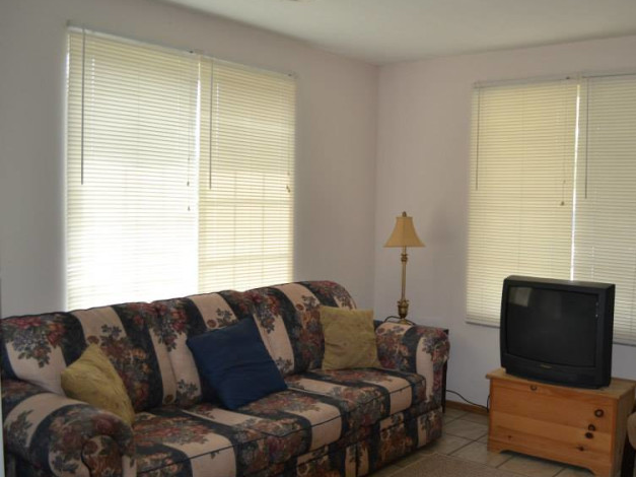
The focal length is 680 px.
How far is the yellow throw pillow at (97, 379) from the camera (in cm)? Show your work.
Edges: (73, 361), (133, 423)
Actual size ≈ 33.3 cm
Size in pixels = √((133 - 73)² + (423 - 361)²) = 86 px
Distance = focal length · actual size / size in pixels = 680 · 33.3 / 86 = 263.3 cm
